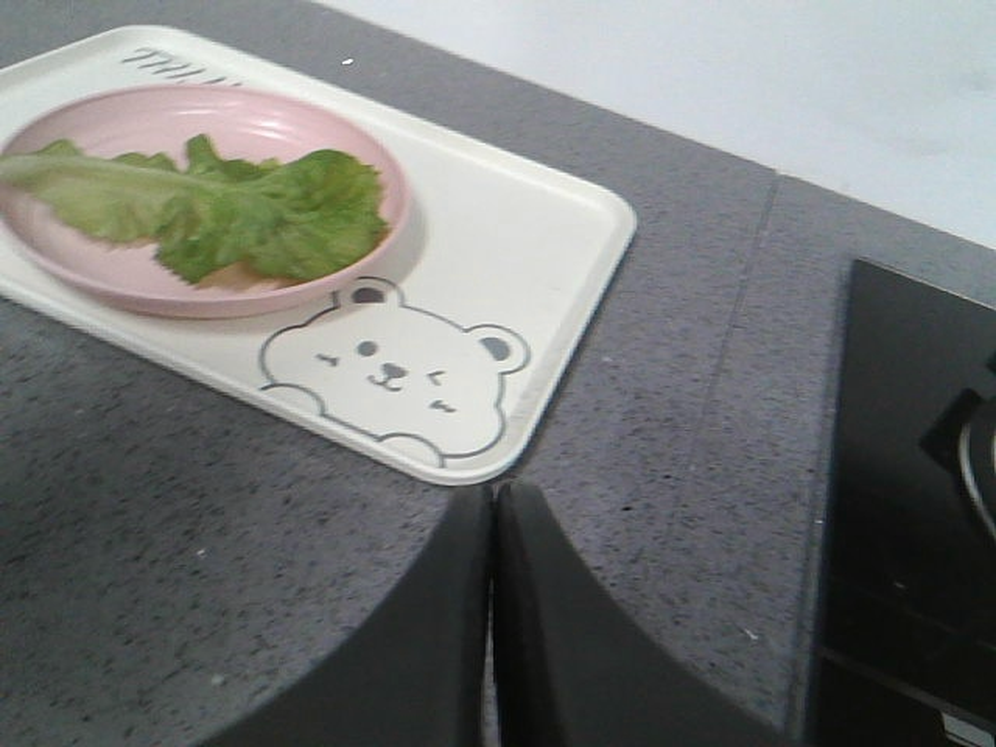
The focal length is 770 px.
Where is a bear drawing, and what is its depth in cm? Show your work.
Pixel: (382, 366)
Edge pixels: (292, 325), (502, 408)
Size in pixels = sqrt((502 - 292)**2 + (408 - 325)**2) = 226 px
Actual size ~ 10.6 cm
Depth = focal length * actual size / size in pixels = 770 * 10.6 / 226 = 36.1 cm
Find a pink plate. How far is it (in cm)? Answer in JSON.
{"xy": [254, 125], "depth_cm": 46.4}
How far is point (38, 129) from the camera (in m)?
0.39
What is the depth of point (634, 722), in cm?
6.1
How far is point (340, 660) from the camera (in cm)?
6.9
